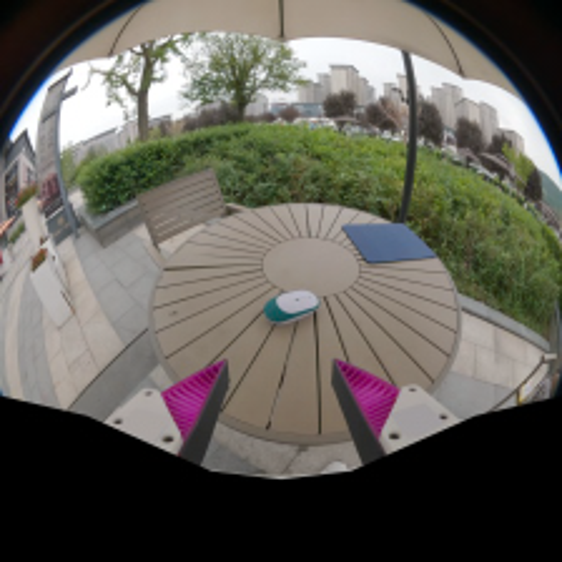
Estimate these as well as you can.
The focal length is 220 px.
<question>Estimate how far the point at (x=247, y=410) lies from the point at (x=239, y=337) in the physical scene.</question>
<answer>131 millimeters</answer>
<question>Give a pixel on a green hedge, and its distance along the optical axis in millimeters. If something is missing from the image, reply "none".</question>
<answer>(x=302, y=164), 1931 millimeters</answer>
